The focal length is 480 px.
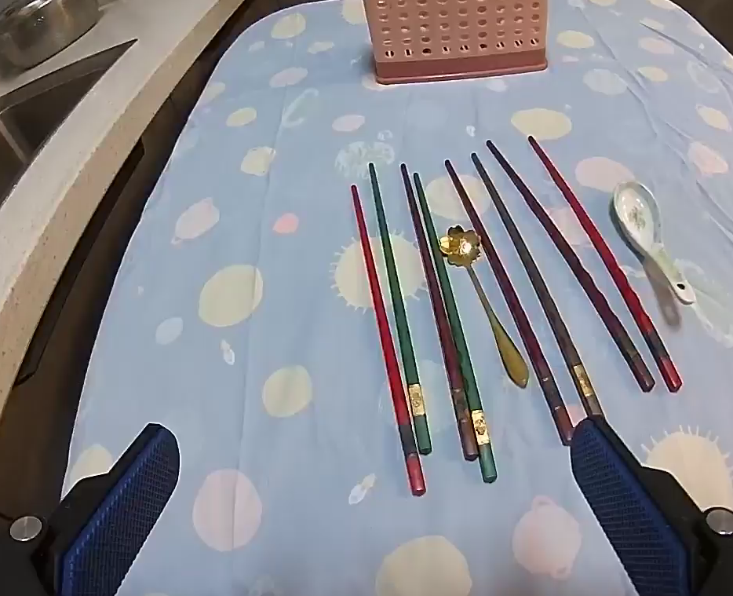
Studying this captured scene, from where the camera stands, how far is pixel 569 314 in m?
0.276

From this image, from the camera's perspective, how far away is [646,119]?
36.6cm

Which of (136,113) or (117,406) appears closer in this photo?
(117,406)

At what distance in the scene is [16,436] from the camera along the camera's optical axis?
0.974 feet

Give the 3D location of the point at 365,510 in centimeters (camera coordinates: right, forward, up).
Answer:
(-0.1, 23.3, -11.0)

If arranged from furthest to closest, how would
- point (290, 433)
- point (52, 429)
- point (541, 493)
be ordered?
1. point (52, 429)
2. point (290, 433)
3. point (541, 493)

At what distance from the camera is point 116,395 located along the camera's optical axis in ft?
0.992

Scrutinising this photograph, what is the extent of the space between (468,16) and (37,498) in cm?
57.3

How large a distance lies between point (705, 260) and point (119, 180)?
0.518 meters

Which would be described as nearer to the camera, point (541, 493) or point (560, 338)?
point (541, 493)

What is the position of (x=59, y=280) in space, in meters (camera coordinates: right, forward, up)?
(-0.264, 0.355, 0.013)

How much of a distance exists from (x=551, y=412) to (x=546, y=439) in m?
0.016

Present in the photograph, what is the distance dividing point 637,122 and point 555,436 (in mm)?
302

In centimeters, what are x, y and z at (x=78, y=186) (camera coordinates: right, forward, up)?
(-26.2, 37.5, 9.9)

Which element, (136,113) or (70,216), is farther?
(136,113)

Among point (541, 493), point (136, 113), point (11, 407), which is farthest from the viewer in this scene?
point (136, 113)

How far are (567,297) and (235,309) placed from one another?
21.9 centimetres

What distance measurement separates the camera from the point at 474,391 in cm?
25.7

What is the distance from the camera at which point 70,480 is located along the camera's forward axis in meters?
0.268

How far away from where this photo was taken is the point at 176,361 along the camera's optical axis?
308mm

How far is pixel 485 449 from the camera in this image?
23.7 cm

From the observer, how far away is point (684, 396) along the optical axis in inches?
9.02

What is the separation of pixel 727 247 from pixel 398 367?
0.254 m
